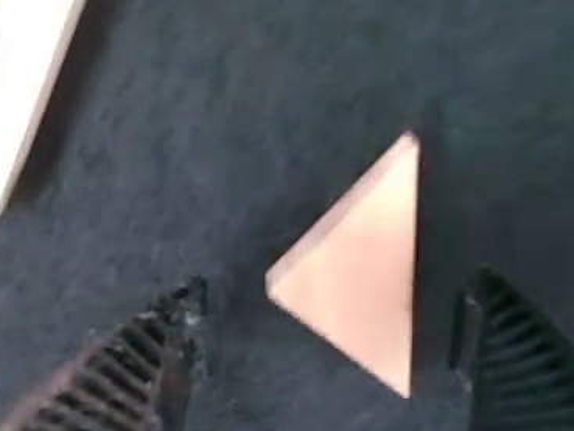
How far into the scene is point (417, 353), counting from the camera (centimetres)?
13.6 centimetres
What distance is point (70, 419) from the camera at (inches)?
3.7 inches
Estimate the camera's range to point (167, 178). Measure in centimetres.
12.1 centimetres
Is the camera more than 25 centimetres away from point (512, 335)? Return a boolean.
false
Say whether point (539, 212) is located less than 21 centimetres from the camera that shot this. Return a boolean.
true
